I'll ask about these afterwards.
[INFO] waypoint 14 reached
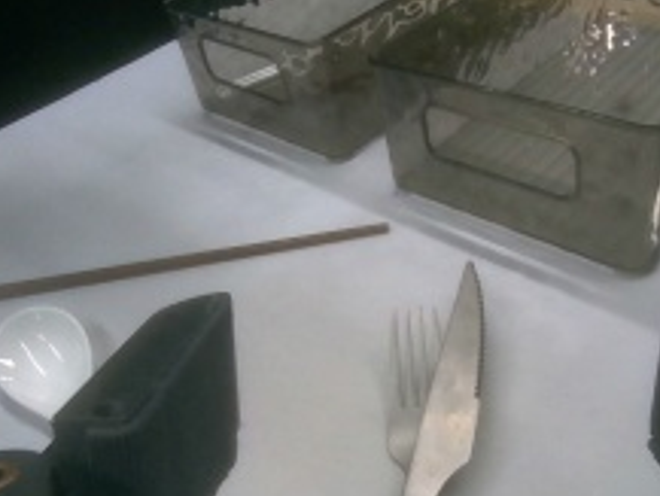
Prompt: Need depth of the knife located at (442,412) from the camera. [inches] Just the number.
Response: 9.2

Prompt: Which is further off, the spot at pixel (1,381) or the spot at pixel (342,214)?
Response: spot at pixel (342,214)

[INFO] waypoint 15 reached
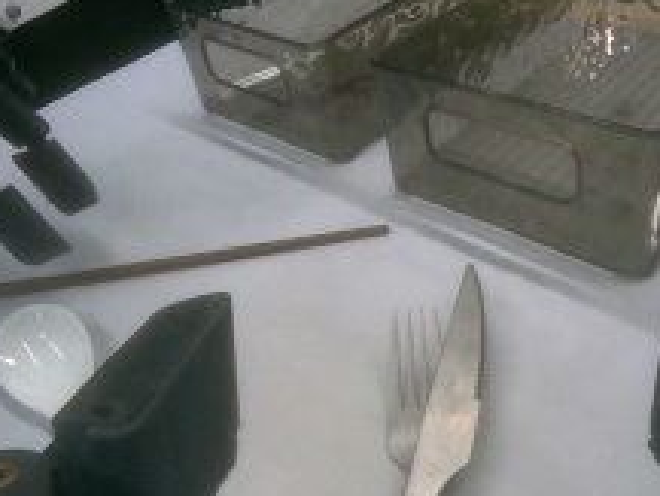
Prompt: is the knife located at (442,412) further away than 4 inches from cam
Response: Yes

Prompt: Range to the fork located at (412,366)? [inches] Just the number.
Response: 10.9

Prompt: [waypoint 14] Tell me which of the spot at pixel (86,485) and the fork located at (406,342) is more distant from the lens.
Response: fork located at (406,342)

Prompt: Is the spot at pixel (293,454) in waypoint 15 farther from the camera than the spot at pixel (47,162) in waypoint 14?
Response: No

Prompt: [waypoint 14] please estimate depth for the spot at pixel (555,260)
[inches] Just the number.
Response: 11.9

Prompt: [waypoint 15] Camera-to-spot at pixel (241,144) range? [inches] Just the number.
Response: 17.8

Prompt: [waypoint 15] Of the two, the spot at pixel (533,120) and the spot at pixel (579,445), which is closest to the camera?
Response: spot at pixel (579,445)

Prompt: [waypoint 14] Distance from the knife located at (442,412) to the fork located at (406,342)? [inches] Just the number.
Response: 2.2

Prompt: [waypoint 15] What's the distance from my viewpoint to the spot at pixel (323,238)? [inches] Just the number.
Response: 13.9

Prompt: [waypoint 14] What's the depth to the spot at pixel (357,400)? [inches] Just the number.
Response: 10.6

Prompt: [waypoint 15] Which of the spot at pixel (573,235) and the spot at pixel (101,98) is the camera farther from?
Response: spot at pixel (101,98)

